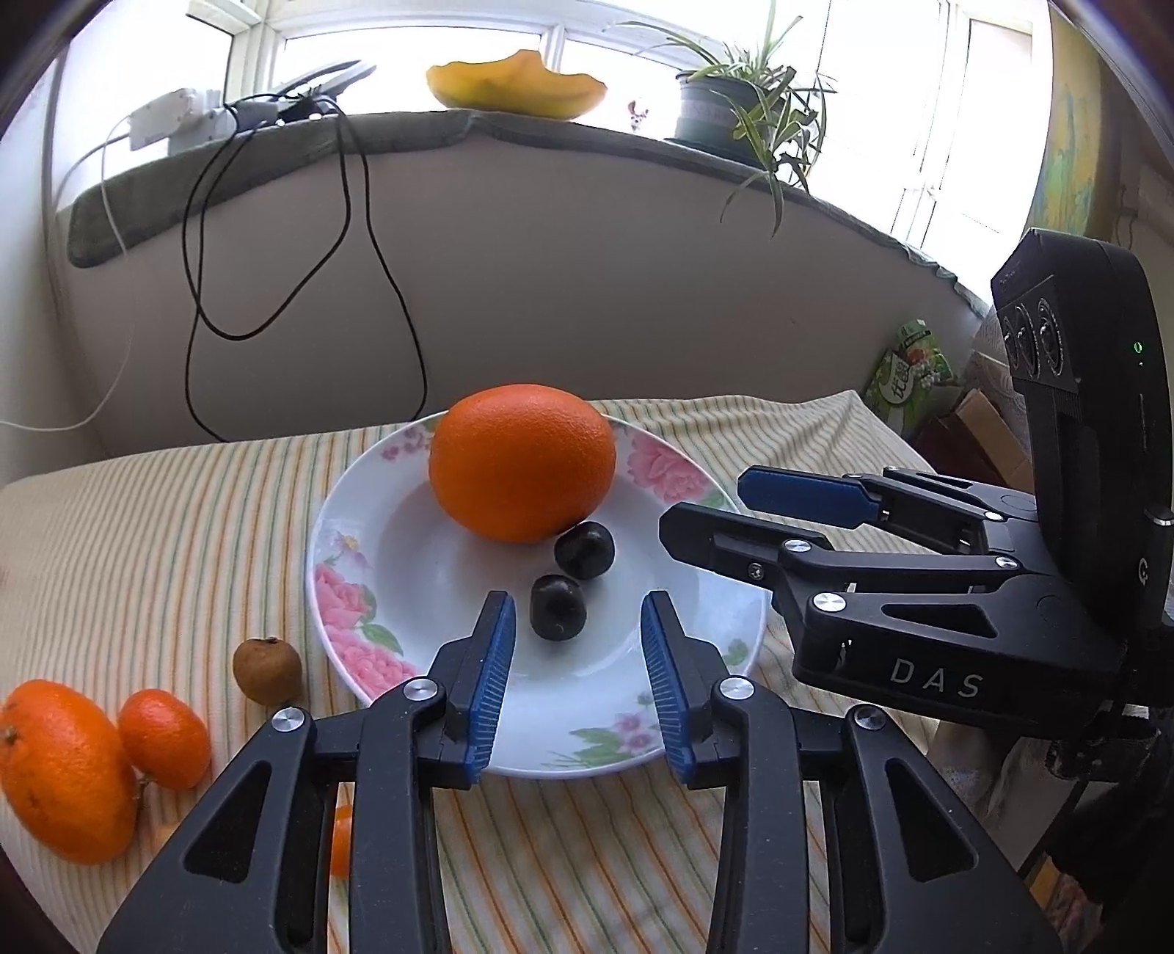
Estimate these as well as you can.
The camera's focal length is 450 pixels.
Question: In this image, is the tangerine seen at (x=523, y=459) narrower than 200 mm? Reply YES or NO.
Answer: YES

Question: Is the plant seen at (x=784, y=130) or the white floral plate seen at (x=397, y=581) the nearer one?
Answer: white floral plate

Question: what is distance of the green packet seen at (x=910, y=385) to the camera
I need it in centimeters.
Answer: 60.3

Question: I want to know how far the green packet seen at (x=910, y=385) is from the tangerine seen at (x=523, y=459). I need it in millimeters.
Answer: 753

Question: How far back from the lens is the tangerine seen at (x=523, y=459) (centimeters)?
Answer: 16.0

